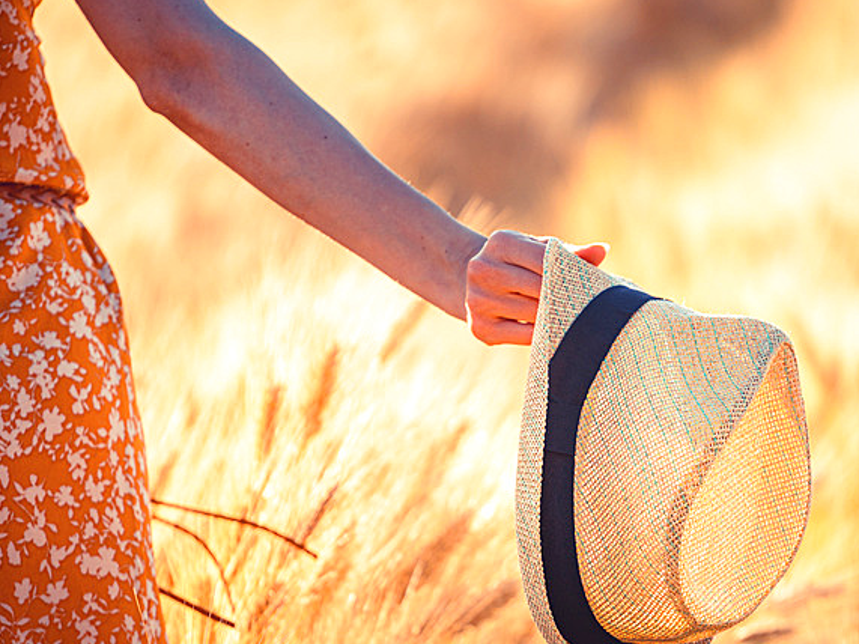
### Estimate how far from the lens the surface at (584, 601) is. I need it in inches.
37.9 in

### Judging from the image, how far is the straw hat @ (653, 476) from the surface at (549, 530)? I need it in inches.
2.8 in

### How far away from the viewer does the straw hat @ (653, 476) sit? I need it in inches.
36.7 in

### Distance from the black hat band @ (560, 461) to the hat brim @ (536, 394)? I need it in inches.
1.7 in

